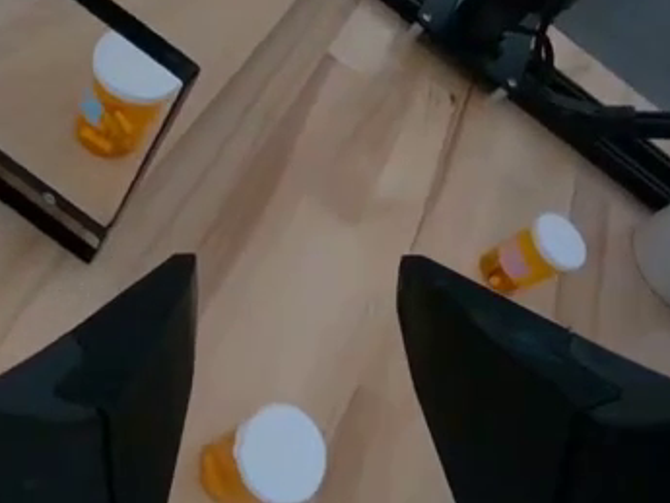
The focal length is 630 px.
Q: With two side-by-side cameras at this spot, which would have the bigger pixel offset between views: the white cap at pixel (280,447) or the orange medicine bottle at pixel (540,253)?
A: the white cap
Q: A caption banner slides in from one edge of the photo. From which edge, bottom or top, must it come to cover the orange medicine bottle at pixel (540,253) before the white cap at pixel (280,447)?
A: top
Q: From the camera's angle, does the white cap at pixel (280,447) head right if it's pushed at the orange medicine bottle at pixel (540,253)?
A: yes
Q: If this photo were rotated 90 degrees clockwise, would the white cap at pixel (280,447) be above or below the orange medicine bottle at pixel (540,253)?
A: above
